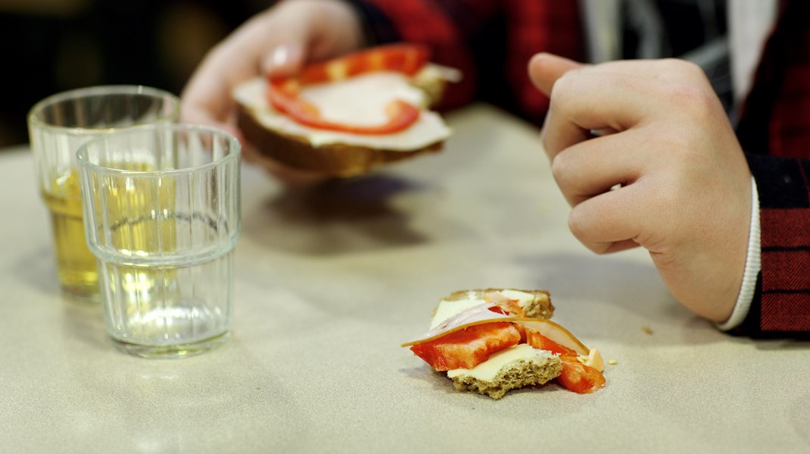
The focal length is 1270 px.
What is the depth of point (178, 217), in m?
0.485
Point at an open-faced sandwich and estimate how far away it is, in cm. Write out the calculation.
Position in the image: (348, 111)
Endpoints: (240, 128), (459, 76)
Size in the image = √((459 - 240)² + (128 - 76)²) = 225 px
True size ≈ 11.1 cm
Distance from the camera = focal length · true size / size in the image = 1270 · 11.1 / 225 = 62.7 cm
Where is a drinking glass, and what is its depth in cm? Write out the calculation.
Position in the image: (163, 235)
Endpoints: (157, 125), (171, 357)
Size in the image = √((171 - 157)² + (357 - 125)²) = 232 px
True size ≈ 9.0 cm
Distance from the camera = focal length · true size / size in the image = 1270 · 9.0 / 232 = 49.3 cm
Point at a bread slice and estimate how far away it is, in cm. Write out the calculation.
Position in the image: (345, 144)
Endpoints: (243, 133), (440, 118)
Size in the image = √((440 - 243)² + (133 - 118)²) = 198 px
True size ≈ 9.4 cm
Distance from the camera = focal length · true size / size in the image = 1270 · 9.4 / 198 = 60.3 cm
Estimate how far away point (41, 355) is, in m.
0.497
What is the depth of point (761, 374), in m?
0.479
